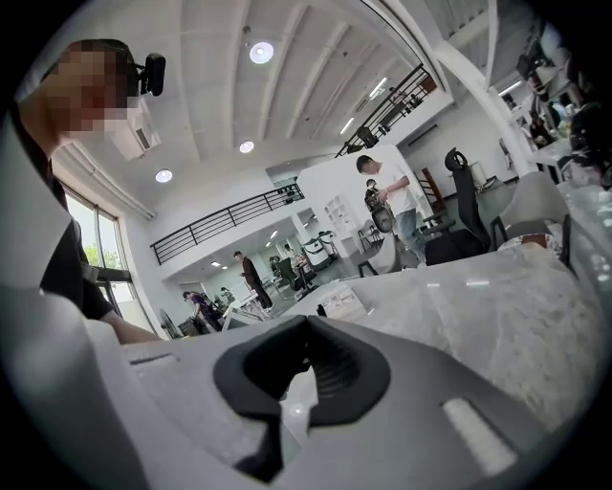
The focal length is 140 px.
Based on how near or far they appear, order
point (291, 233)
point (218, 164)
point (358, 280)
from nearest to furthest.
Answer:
point (358, 280), point (218, 164), point (291, 233)

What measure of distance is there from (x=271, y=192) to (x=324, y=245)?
3.14m

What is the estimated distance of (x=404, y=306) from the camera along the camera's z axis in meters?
0.39

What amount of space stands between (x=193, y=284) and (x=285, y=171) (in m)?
6.89

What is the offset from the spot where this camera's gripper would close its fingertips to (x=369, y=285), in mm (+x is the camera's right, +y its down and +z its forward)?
(320, 157, 556)

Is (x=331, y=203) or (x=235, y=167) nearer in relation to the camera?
(x=331, y=203)

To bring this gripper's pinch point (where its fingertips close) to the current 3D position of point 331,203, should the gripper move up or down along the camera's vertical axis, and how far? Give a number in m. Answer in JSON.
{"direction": "up", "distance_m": 1.404}

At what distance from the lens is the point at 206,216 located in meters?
4.63

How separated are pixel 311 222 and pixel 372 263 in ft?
19.40

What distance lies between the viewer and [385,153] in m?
2.80

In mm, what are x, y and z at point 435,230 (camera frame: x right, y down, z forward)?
(913, -91, 815)

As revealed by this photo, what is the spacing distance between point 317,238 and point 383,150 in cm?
340.7

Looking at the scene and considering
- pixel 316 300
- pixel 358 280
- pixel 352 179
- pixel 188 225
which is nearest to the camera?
pixel 358 280

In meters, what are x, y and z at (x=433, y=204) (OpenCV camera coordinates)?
(3.892, -1.182, 3.480)

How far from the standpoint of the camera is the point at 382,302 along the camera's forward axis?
1.584ft

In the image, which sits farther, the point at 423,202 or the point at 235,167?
the point at 235,167

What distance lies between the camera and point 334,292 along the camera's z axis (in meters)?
0.72

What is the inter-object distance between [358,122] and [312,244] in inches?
271.97

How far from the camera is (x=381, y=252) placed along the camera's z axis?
4.089 feet

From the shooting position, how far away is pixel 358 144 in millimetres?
4988

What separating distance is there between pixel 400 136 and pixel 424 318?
511.0cm

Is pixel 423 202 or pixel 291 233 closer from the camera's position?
pixel 423 202

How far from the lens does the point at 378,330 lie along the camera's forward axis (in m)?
0.37

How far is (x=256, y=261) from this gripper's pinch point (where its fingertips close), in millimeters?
7108

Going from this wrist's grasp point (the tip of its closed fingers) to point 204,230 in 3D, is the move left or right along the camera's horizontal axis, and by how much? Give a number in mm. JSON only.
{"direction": "left", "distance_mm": 3670}

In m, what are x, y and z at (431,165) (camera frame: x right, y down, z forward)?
(3.926, -2.438, 3.329)

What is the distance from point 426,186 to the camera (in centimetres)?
348.2
